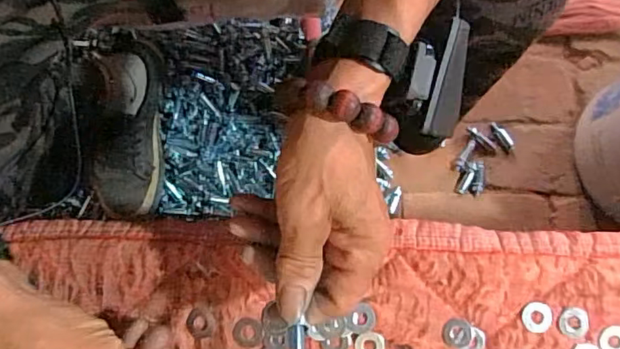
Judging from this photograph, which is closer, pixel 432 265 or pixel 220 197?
pixel 432 265

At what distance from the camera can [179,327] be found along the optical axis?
413 mm

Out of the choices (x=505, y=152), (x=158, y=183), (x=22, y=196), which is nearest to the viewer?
(x=22, y=196)

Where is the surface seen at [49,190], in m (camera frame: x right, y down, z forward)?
(-0.296, 0.017, 0.623)

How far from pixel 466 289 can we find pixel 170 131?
0.550m

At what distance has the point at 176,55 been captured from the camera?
804 millimetres

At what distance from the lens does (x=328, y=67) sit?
303 mm

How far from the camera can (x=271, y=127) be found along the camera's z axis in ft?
2.761

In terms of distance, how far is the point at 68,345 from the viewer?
31.6cm

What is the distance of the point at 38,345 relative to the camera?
0.306m

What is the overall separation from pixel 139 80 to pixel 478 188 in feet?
1.790

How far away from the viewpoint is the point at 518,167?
89.1cm

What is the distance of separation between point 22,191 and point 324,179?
0.434m

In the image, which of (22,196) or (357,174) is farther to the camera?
(22,196)

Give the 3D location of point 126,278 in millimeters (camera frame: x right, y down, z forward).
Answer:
(-139, 79, 418)

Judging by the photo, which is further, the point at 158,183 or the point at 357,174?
the point at 158,183

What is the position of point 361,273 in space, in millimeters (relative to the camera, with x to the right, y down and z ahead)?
(30, 57, 316)

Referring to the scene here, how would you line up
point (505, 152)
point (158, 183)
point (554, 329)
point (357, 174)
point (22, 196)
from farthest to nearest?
point (505, 152) → point (158, 183) → point (22, 196) → point (554, 329) → point (357, 174)

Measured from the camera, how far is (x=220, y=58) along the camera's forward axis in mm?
810

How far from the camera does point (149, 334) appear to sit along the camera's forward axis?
1.227ft

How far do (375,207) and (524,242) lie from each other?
0.554 ft

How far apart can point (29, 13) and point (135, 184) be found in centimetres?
36.6

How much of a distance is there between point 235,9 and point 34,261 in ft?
1.144
